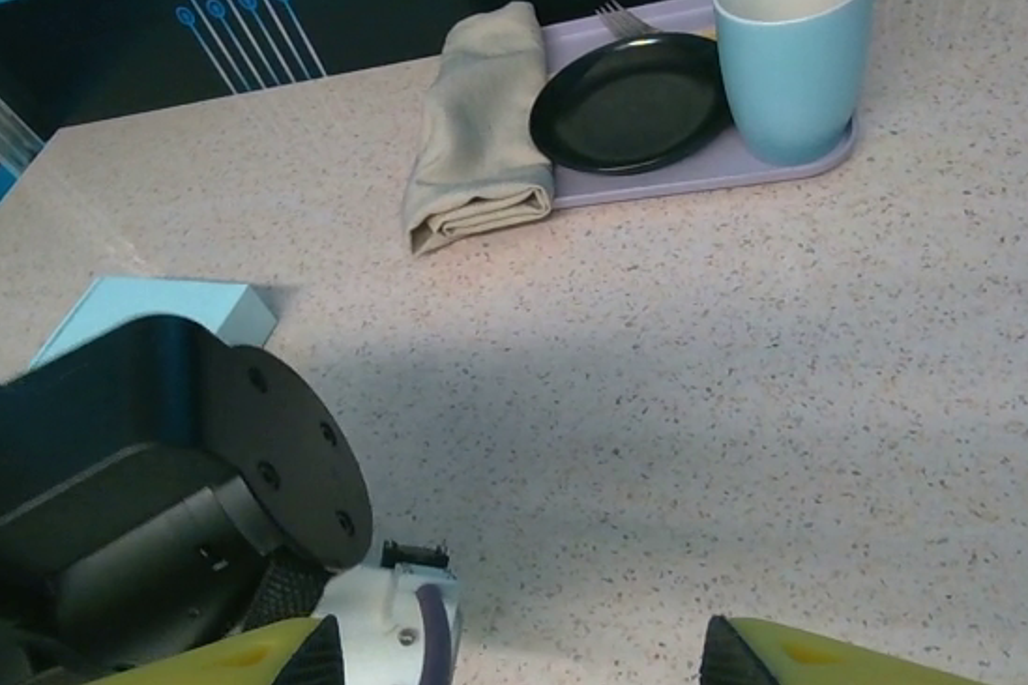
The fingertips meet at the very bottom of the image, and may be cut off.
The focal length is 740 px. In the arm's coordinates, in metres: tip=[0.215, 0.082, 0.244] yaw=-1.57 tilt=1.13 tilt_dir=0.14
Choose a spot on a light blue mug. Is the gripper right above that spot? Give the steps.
Light blue mug: at (794, 42)
Going straight down, the gripper lands: below the picture
Error right in the picture ≈ 0.110 m
Error up in the picture ≈ 0.339 m
Picture right, in the arm's axes = (cos(yaw), sin(yaw)) = (cos(-1.57), sin(-1.57)) = (0.001, -1.000)
Picture up, in the arm's axes = (-sin(yaw), cos(yaw)) = (1.000, 0.001)
Move = error right × picture right + error up × picture up = 0.110 × (0.001, -1.000) + 0.339 × (1.000, 0.001) = (0.339, -0.110) m
Goal = tip + move = (0.215, 0.082) + (0.339, -0.110) = (0.554, -0.028) m
Length of the move = √(0.339² + (-0.110)²) = 0.356 m
Lined up (within 0.02 m)? 0.356 ≥ 0.02, so no
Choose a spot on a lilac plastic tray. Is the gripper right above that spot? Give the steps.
Lilac plastic tray: at (809, 167)
Going straight down, the gripper lands: below the picture
Error right in the picture ≈ 0.118 m
Error up in the picture ≈ 0.342 m
Picture right, in the arm's axes = (cos(yaw), sin(yaw)) = (cos(-1.57), sin(-1.57)) = (0.001, -1.000)
Picture up, in the arm's axes = (-sin(yaw), cos(yaw)) = (1.000, 0.001)
Move = error right × picture right + error up × picture up = 0.118 × (0.001, -1.000) + 0.342 × (1.000, 0.001) = (0.342, -0.118) m
Goal = tip + move = (0.215, 0.082) + (0.342, -0.118) = (0.557, -0.036) m
Length of the move = √(0.342² + (-0.118)²) = 0.362 m
Lined up (within 0.02 m)? 0.362 ≥ 0.02, so no
